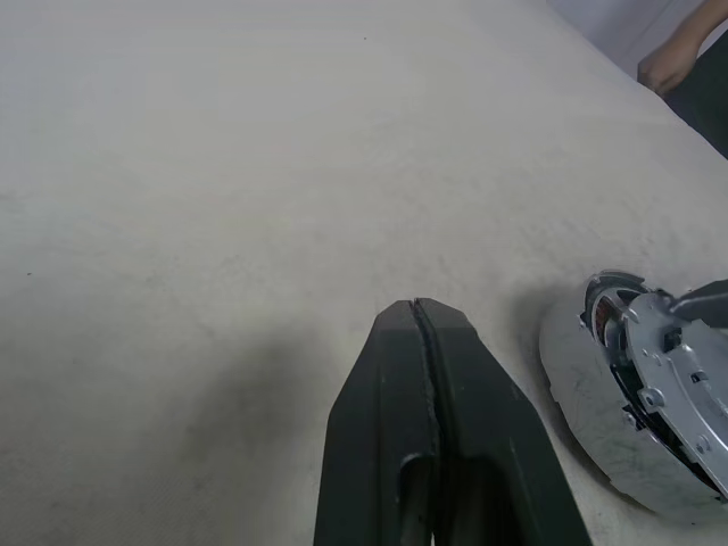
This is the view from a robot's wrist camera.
Q: hey which is further back, the spot at (485,172) or the spot at (245,234)
A: the spot at (485,172)
Q: What's the 3D distance the spot at (163,164) to the spot at (480,394)?
A: roughly 13.8 cm
Q: Estimate depth: the spot at (164,432).
A: roughly 10.5 cm
Q: For this image, determine the depth of the spot at (242,230).
A: roughly 15.3 cm
